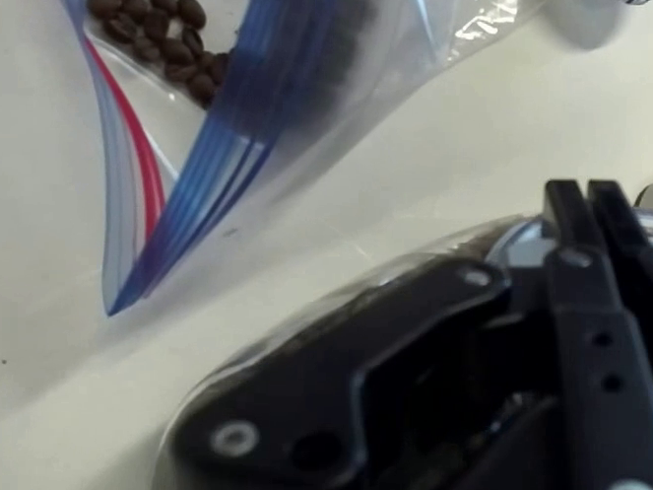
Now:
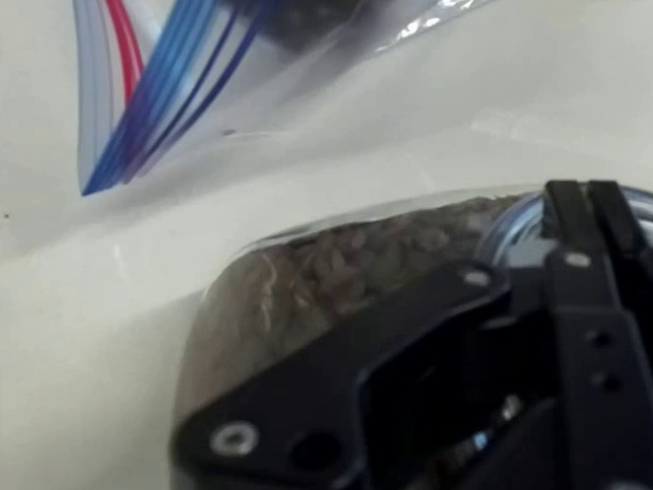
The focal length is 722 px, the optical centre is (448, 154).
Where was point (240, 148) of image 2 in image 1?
[230, 251]
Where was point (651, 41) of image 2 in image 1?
[568, 98]
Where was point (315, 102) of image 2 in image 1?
[293, 193]
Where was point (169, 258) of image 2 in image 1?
[174, 379]
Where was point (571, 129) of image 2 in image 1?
[517, 188]
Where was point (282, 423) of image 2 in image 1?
on the gripper
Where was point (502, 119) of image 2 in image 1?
[459, 187]
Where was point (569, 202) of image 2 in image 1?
on the gripper
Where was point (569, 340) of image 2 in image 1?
on the gripper
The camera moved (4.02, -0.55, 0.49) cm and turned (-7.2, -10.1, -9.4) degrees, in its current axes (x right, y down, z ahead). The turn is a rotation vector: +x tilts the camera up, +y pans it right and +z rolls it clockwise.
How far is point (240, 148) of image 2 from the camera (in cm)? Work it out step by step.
In image 1: (230, 251)
Lens distortion: small
With the camera's turn undone = (230, 251) rotated by (7.2, 10.1, 9.4) degrees = (359, 133)
Shift in x = 359 − 240 = 119 px
Pixels from centre = 359 − 448 = -89 px
Depth = (focal length × move right − pixels from centre × move ahead) / shift = (722 × 4.02 − (-89) × 0.49) / 119 = (2902.44 − (-43.61)) / 119 = 2946.05 / 119 = 24.8 cm
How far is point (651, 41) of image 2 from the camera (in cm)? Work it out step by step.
In image 1: (568, 98)
Lens distortion: small
With the camera's turn undone = (568, 98) rotated by (7.2, 10.1, 9.4) degrees = (723, 33)
Shift in x = 723 − 651 = 72 px
Pixels from centre = 723 − 448 = 275 px
Depth = (focal length × move right − pixels from centre × move ahead) / shift = (722 × 4.02 − 275 × 0.49) / 72 = (2902.44 − 134.75) / 72 = 2767.69 / 72 = 38.4 cm
